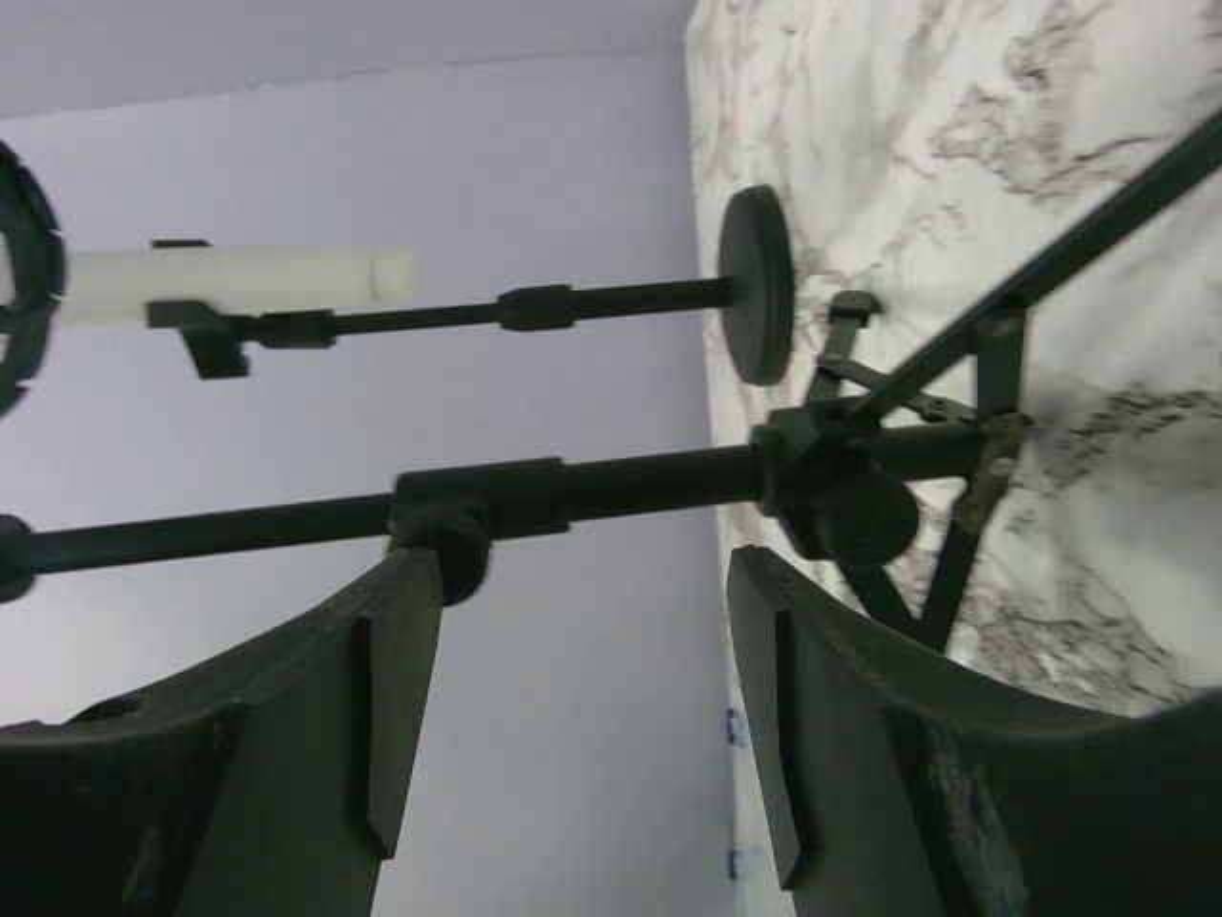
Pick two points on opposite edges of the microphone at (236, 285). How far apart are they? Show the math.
Physical span ≈ 3.0 cm
Edges: (235, 249), (238, 313)
Span in pixels = √((238 − 235)² + (313 − 249)²) = 64 px
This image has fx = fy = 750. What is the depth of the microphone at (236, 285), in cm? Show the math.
Depth = focal length × physical span / span in pixels = 750 × 3.0 / 64 = 35.2 cm
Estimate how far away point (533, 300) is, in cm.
40.6
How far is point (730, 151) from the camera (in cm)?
47.4
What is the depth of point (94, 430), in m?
0.657
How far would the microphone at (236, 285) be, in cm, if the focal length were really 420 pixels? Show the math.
Depth = focal length × physical span / span in pixels = 420 × 3.0 / 64 = 19.7 cm
